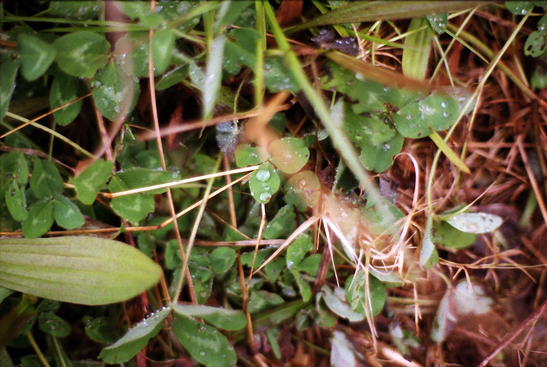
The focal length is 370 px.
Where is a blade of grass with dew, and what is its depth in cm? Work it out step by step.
Position in the image: (326, 117)
Edges: (264, 7), (390, 220)
Apparent span = √((390 − 264)² + (220 − 7)²) = 247 px
Real span ≈ 5.7 cm
Depth = focal length × real span / apparent span = 370 × 5.7 / 247 = 8.5 cm
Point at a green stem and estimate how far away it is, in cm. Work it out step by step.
Position in the image: (470, 101)
Edges: (427, 205), (527, 14)
Apparent span = √((527 − 427)² + (205 − 14)²) = 216 px
Real span ≈ 6.6 cm
Depth = focal length × real span / apparent span = 370 × 6.6 / 216 = 11.3 cm
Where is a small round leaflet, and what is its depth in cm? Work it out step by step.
Position in the image: (264, 182)
Edges: (259, 202), (268, 162)
Apparent span = √((268 − 259)² + (202 − 162)²) = 41 px
Real span ≈ 1.1 cm
Depth = focal length × real span / apparent span = 370 × 1.1 / 41 = 9.9 cm
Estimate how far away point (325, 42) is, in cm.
10.0
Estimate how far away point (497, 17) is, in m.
0.119
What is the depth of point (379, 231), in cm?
11.2
